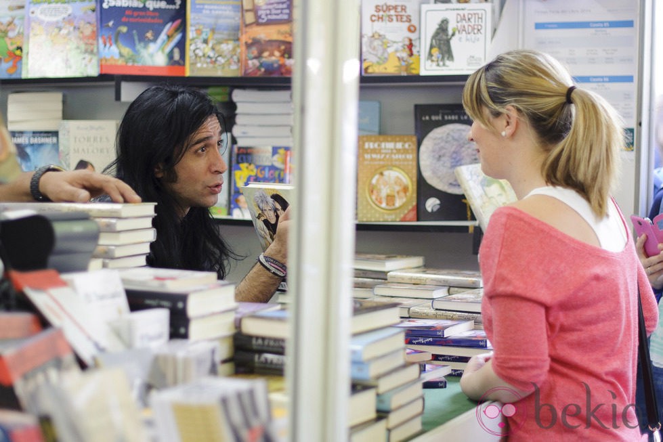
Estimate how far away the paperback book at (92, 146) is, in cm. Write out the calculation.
Opposite edges: (58, 144), (116, 144)
Real size: about 25.0 cm
Apparent size = 116 - 58 = 58 px
Focal length: about 740 px
Depth = focal length * real size / apparent size = 740 * 25.0 / 58 = 319.0 cm
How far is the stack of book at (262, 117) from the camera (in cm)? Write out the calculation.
Opposite edges: (234, 118), (292, 118)
Real size: about 24.0 cm
Apparent size = 292 - 234 = 58 px
Depth = focal length * real size / apparent size = 740 * 24.0 / 58 = 306.2 cm
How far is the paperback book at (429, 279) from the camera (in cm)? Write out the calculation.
Opposite edges: (387, 274), (482, 280)
Real size: about 30.2 cm
Apparent size = sqrt((482 - 387)^2 + (280 - 274)^2) = 95 px
Depth = focal length * real size / apparent size = 740 * 30.2 / 95 = 235.2 cm
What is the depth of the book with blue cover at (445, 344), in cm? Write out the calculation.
Opposite edges: (409, 347), (488, 339)
Real size: about 19.6 cm
Apparent size = sqrt((488 - 409)^2 + (347 - 339)^2) = 79 px
Depth = focal length * real size / apparent size = 740 * 19.6 / 79 = 183.6 cm
